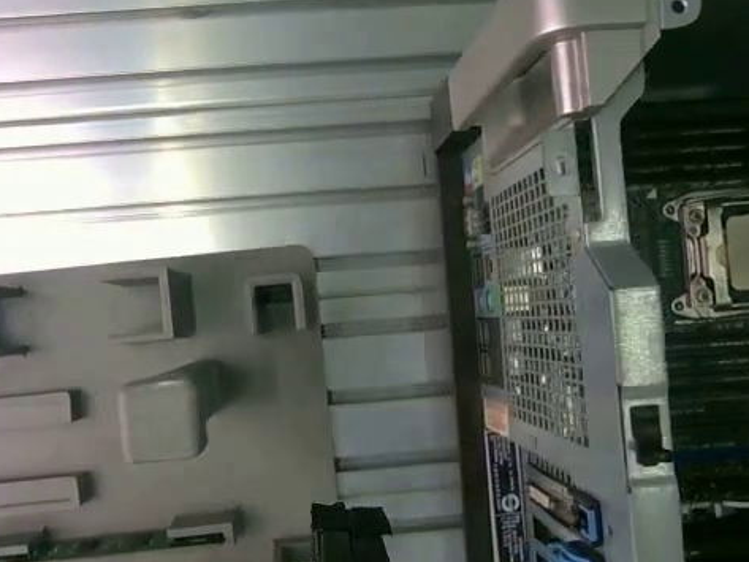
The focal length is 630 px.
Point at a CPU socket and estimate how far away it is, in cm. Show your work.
Position in the image: (748, 241)
Opposite edges: (739, 192), (746, 314)
Size in the image = sqrt((746 - 739)**2 + (314 - 192)**2) = 122 px
Physical size ~ 7.1 cm
Distance from the camera = focal length * physical size / size in the image = 630 * 7.1 / 122 = 36.7 cm
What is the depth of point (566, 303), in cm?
24.2
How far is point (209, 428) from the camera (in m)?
0.361
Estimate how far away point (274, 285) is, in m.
0.333
